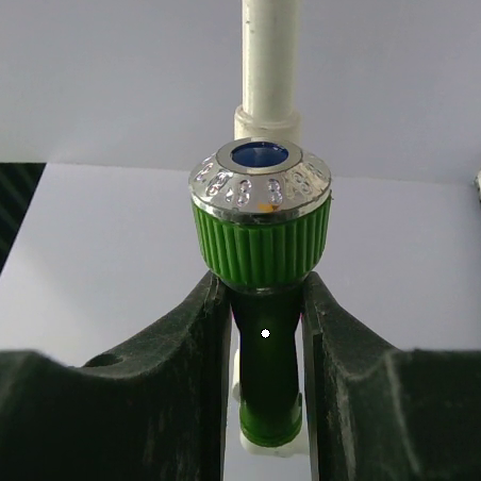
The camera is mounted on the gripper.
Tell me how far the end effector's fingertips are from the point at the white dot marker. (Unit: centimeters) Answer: 3.1 cm
